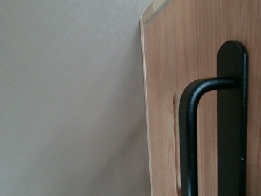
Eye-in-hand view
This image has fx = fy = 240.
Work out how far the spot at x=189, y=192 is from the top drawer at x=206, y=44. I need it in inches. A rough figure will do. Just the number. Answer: 4
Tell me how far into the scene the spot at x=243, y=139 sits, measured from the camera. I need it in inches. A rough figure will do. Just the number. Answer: 5
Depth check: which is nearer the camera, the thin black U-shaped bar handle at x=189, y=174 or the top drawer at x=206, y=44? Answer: thin black U-shaped bar handle
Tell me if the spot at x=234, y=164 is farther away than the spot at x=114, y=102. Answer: No.
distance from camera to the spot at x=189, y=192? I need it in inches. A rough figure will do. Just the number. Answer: 5
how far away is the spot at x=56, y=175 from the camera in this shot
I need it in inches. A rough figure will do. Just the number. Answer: 15
